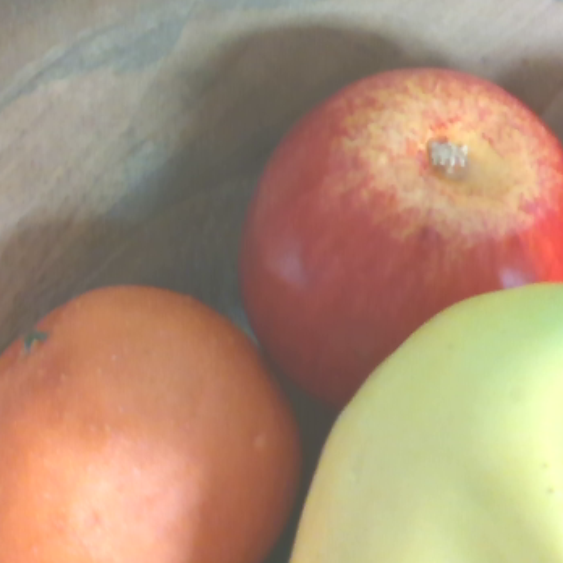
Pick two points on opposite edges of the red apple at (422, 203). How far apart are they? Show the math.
Physical span ≈ 7.6 cm
Edges: (245, 299), (553, 134)
Span in the image = √((553 − 245)² + (299 − 134)²) = 349 px
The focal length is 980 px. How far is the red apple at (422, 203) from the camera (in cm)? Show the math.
Distance from the camera = focal length × physical span / span in the image = 980 × 7.6 / 349 = 21.3 cm
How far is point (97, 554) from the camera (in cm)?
18.9
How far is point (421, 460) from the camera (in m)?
0.154
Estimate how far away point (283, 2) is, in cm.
23.3
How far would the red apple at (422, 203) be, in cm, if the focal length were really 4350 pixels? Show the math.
Distance from the camera = focal length × physical span / span in the image = 4350 × 7.6 / 349 = 94.7 cm
